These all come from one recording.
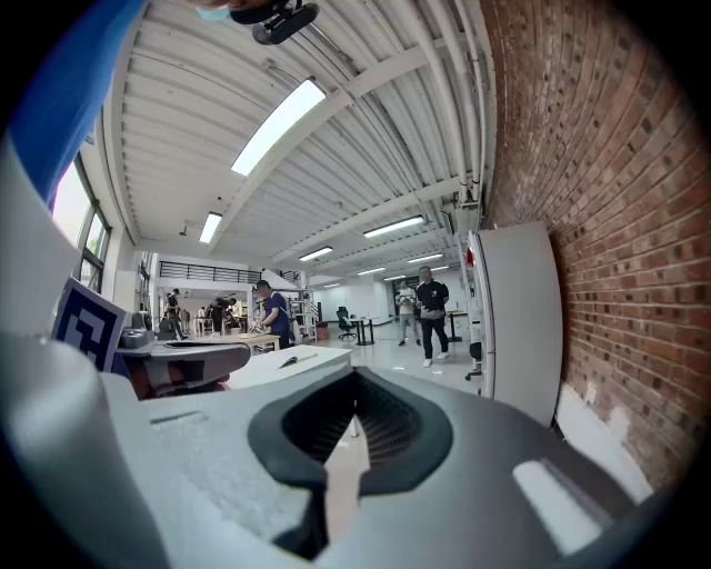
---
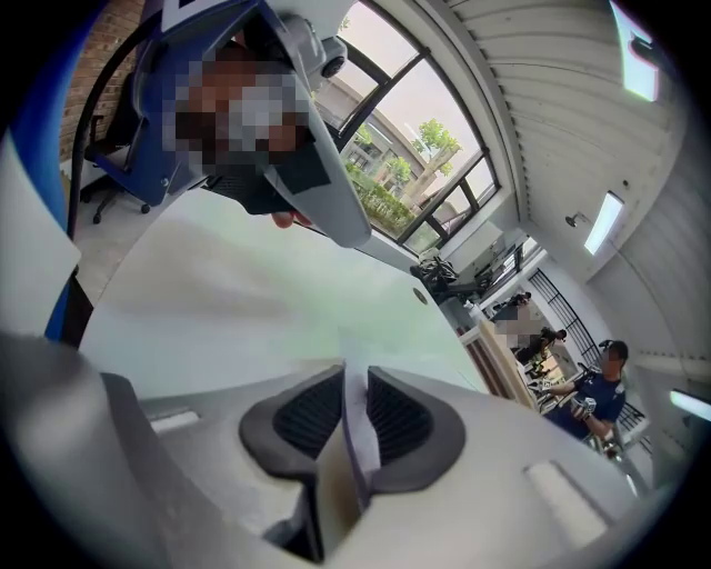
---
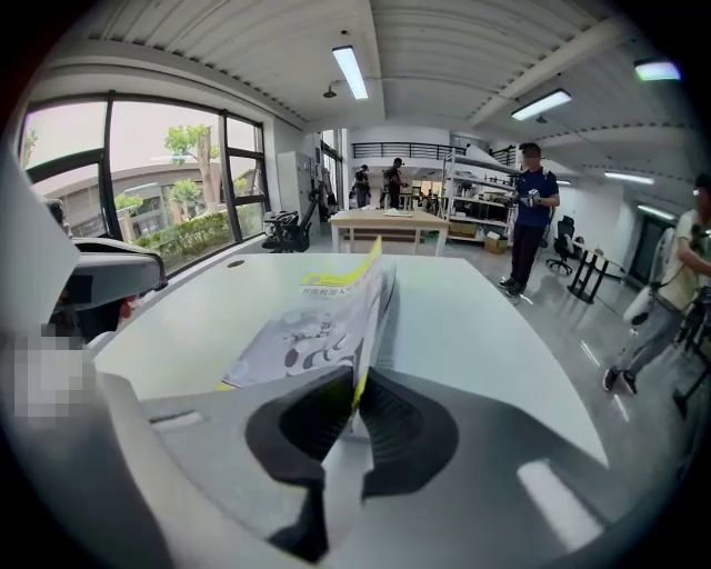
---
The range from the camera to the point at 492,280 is 197 centimetres.
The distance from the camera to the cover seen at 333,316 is 23 centimetres.
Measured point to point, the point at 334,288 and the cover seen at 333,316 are 7 centimetres apart.
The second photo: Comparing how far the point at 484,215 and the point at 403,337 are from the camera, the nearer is the point at 403,337.
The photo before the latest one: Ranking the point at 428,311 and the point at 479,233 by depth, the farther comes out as the point at 479,233.
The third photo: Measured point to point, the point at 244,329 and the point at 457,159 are 435 centimetres apart.
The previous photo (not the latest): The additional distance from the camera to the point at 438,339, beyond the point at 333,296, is 11 centimetres.
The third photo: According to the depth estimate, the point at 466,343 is 19 centimetres from the camera.
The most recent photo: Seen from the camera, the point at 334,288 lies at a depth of 29 centimetres.
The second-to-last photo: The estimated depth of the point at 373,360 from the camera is 19 centimetres.
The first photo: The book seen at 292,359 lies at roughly 98 centimetres from the camera.
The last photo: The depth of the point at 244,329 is 22 centimetres.
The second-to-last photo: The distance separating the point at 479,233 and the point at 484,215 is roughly 42 centimetres.
